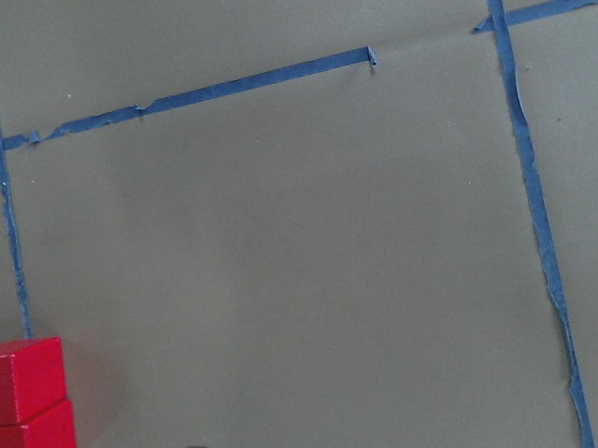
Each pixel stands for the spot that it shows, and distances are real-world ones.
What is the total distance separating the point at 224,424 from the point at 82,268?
16.4 cm

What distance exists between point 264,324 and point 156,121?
0.579 ft

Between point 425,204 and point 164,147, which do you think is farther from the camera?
point 164,147

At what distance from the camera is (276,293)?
0.321 meters

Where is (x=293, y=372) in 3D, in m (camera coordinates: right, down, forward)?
(-0.005, 0.111, 0.318)

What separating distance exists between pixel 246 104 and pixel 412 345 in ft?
0.705

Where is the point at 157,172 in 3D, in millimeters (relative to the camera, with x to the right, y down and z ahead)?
(-110, -39, 334)

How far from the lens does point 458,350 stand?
302 millimetres

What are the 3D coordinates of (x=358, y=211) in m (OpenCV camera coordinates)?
(0.042, -0.008, 0.313)

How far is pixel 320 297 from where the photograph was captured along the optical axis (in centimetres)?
31.6

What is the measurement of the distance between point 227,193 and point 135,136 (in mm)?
87

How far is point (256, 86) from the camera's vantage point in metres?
0.324

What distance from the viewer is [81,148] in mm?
343

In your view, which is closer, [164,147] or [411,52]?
[411,52]

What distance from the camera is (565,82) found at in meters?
0.294

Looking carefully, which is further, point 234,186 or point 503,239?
point 234,186

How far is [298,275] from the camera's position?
12.53 inches

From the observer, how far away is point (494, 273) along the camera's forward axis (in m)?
0.299

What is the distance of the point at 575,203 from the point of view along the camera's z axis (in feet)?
0.960

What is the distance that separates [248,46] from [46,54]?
16.8 centimetres

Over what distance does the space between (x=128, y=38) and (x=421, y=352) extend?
1.068 ft
